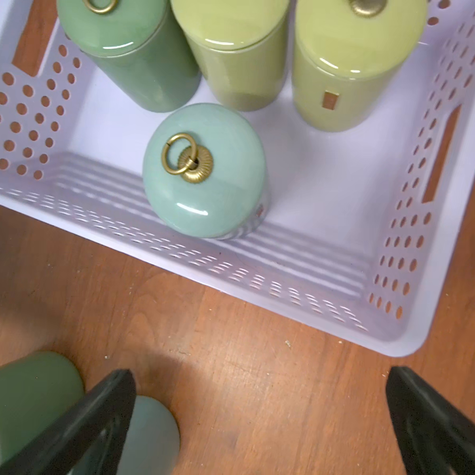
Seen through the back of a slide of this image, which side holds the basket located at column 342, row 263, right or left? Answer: left
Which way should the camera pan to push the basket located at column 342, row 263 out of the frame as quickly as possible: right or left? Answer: left
